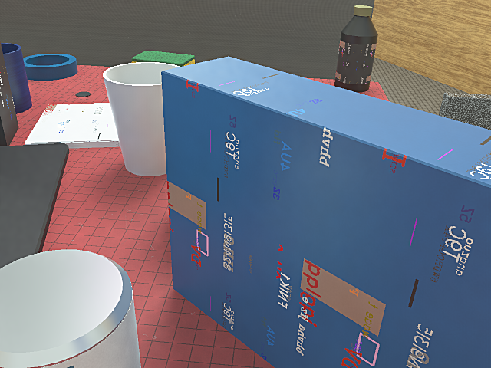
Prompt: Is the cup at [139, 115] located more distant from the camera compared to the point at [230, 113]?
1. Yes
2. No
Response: 1

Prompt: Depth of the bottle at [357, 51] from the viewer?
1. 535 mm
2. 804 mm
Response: 2

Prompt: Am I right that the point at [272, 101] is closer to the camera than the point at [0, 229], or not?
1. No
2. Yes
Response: 2

